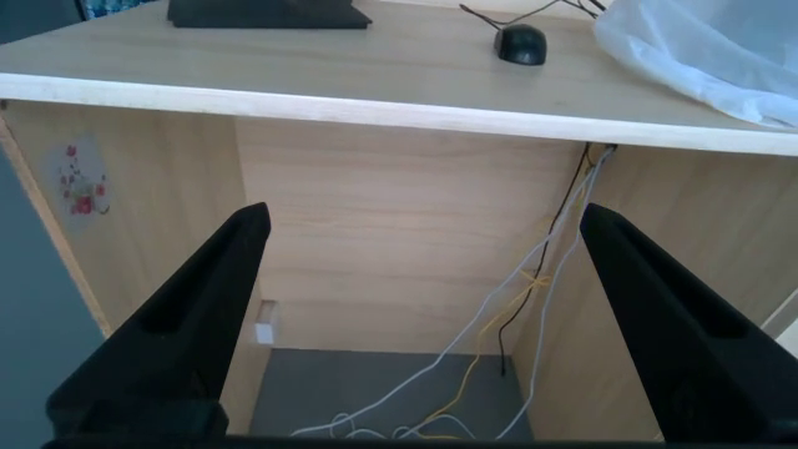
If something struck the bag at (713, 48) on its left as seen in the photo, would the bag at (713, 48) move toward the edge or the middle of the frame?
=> the edge
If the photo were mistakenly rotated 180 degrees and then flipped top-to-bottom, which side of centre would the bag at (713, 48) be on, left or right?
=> left
